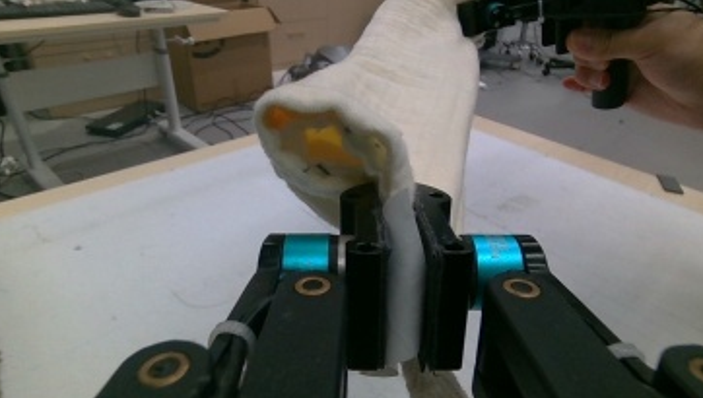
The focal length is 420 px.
depth reading for the spot at pixel (632, 66) (inches) = 13
d(the spot at pixel (587, 230), the spot at pixel (700, 111)) (inches) = 6
distance camera to the spot at pixel (550, 30) (inches) = 13
the spot at pixel (202, 12) depth from viewpoint (inches) = 59
farther one between the spot at pixel (700, 111) and the spot at pixel (480, 218) = spot at pixel (480, 218)
depth at the spot at pixel (121, 138) (inches) = 83
3D distance between the spot at pixel (550, 30) and the spot at pixel (121, 138) (inches) = 88
